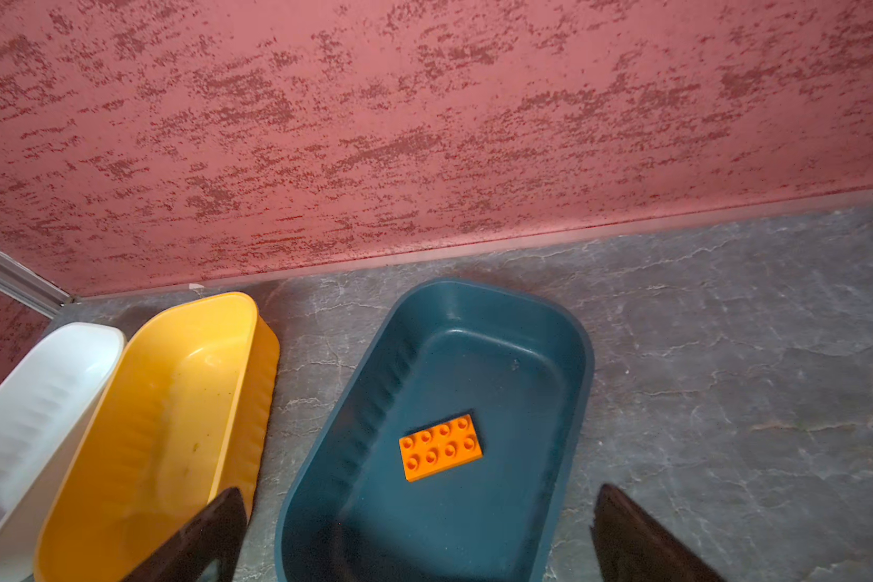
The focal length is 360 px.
As a diptych made by cutting this image in two, which panel omits the yellow tub located at (x=171, y=444), right or left? Answer: right
A puck slides from the yellow tub located at (x=171, y=444) horizontally toward the left border of the image. Will it go over the image's central vertical line? Answer: no
